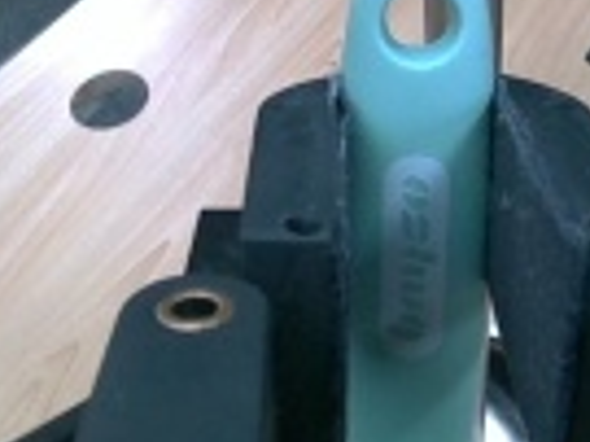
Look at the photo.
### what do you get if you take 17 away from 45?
28

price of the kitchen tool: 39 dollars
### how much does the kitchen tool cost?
the kitchen tool costs 39 dollars.

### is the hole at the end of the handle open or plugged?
it's open, you can see right through it.

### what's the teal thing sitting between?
the black gripper jaws

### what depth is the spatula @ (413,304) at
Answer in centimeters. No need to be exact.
12

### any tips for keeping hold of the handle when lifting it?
grip it firmly on its flat sides

